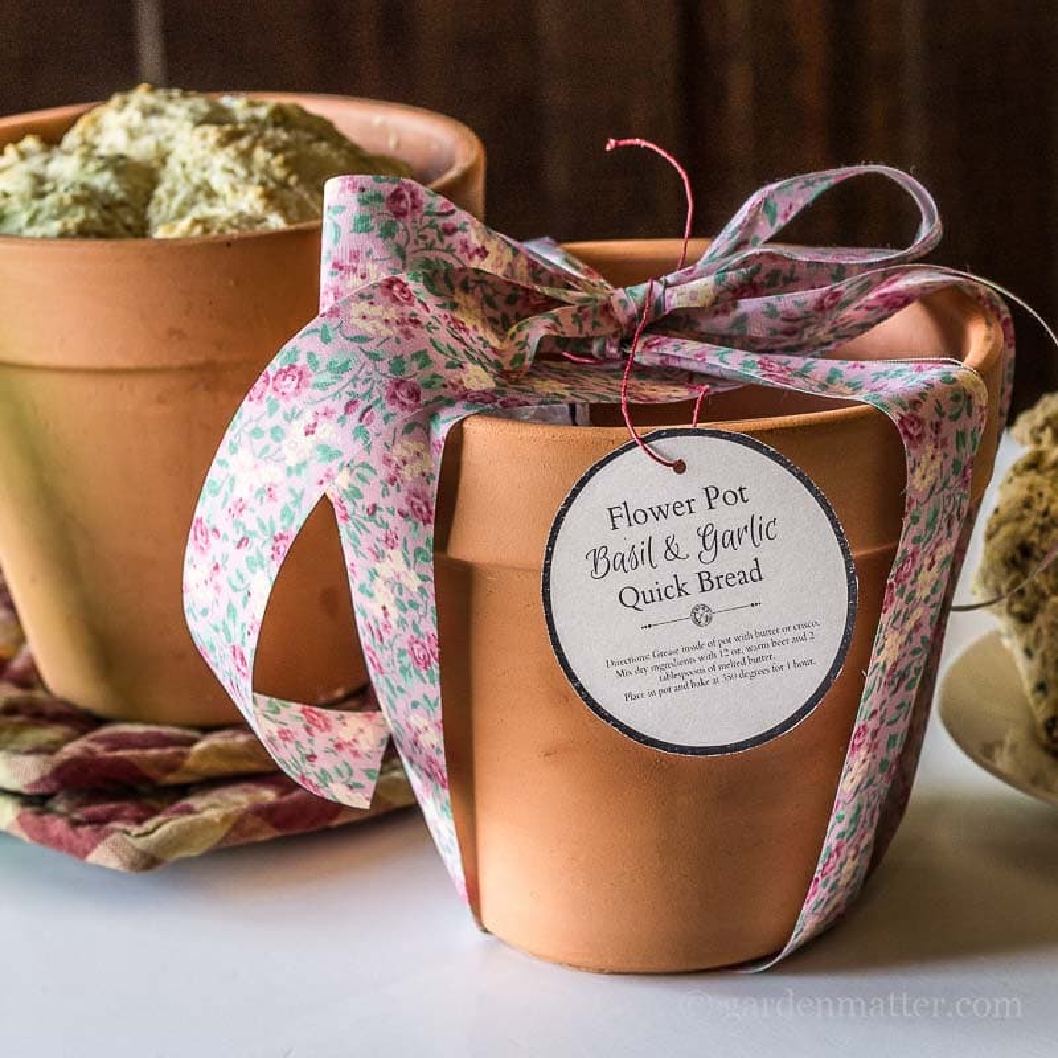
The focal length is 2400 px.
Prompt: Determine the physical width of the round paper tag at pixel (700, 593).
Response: 67 millimeters

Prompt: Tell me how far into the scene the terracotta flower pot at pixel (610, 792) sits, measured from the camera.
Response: 538 millimeters

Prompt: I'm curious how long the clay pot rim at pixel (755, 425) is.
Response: 117 millimeters

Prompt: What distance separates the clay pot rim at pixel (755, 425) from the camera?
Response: 512 millimeters

